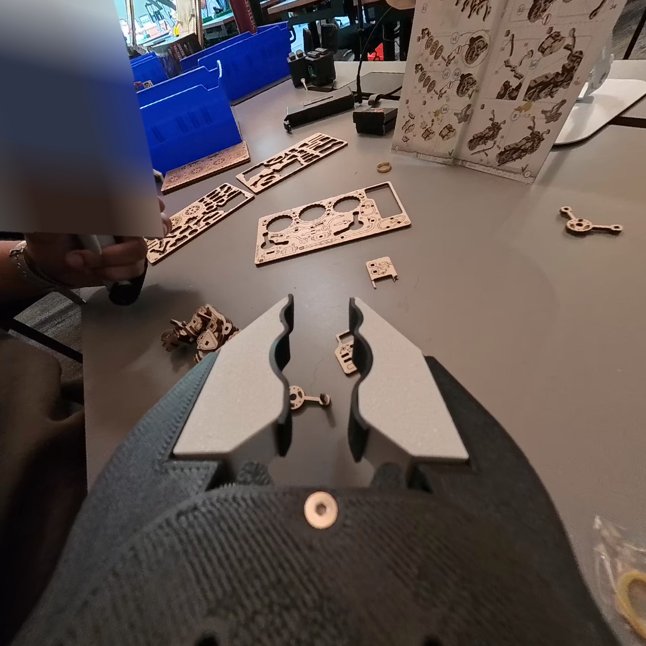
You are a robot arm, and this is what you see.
What depth would a depth sensor at the camera report for the spot at <225, 359>, in millimetres?
91 mm
Check which of the spot at <223, 302> and the spot at <626, 434> is farther from the camera.
the spot at <223, 302>
The spot at <273, 10> is how far from the camera, in millimetres?
2323 mm
Roughly how much farther back than the spot at <580, 306> is the spot at <504, 234>, in millimetres?
54 mm
What's the as-the-crow-flies distance from the spot at <273, 10> to the spot at <580, 306>, in millimetres?
3474 mm
Please report the distance between the lens and the spot at <307, 429>. (in millimetres)
174 mm
Now find how far the spot at <223, 302> is from the spot at <626, 434>. (in millimetres)
292 mm
